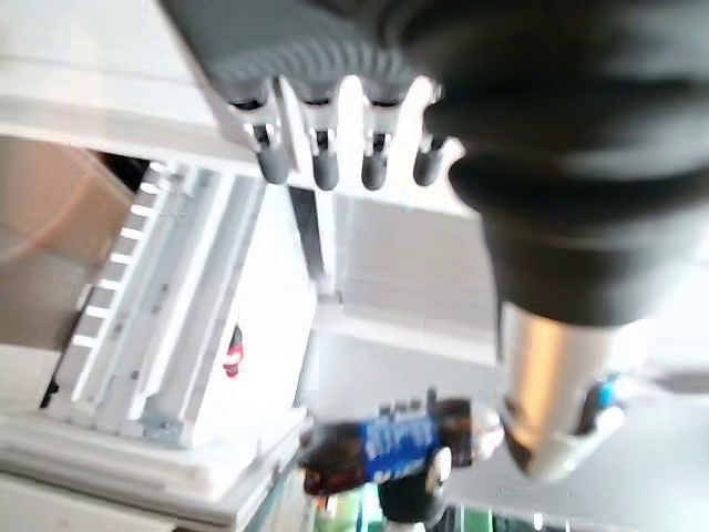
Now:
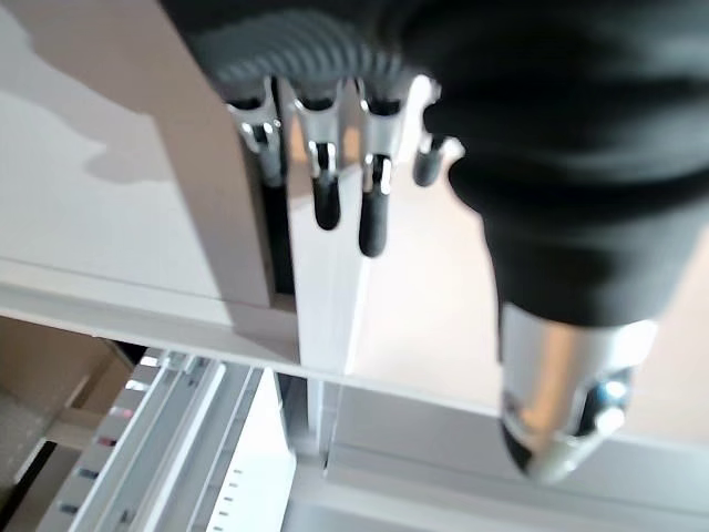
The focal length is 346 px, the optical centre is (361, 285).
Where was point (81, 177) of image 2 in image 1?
out of view
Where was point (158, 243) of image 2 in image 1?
out of view
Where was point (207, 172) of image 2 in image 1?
out of view
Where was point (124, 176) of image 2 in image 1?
out of view
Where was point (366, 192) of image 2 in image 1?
moved
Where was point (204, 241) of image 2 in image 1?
out of view
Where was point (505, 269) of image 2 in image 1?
on the gripper
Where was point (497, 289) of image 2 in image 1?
on the gripper
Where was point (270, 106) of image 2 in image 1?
on the gripper
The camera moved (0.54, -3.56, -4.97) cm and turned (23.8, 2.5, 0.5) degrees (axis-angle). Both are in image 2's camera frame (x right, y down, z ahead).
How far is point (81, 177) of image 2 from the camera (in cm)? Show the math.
Match in image 1: out of view, so can't triangulate
Depth ≈ 22.6 cm
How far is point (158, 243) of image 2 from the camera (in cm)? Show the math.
Match in image 1: out of view, so can't triangulate
Depth ≈ 25.8 cm
